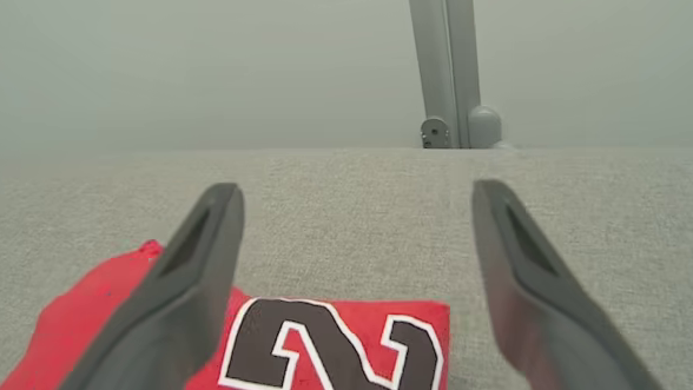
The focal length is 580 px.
- how far away is the point at column 492, row 21 from the point at column 380, row 192
Give it in cm. Round it. Return JSON.
- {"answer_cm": 36}
- Is the camera more than 20 cm away from the point at column 380, row 192? Return JSON.
- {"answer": true}
- What depth does the camera see the point at column 492, row 21 at? Give it in cm. Round it. Return JSON.
- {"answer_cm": 66}
- The point at column 517, row 302 vs the point at column 560, row 226: is the first one nearer the camera? Return JSON.
- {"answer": true}
- Given the point at column 510, row 105 and the point at column 208, row 256, return the one closer to the camera. Return JSON.
- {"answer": "point at column 208, row 256"}
- How far from the camera would you say the point at column 561, row 283 is? Give it in cm. Round it. Return JSON.
- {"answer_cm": 8}
- what is distance between the point at column 560, row 226 and the point at column 561, row 283
Give it in cm. Round it. Return JSON.
- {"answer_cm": 26}
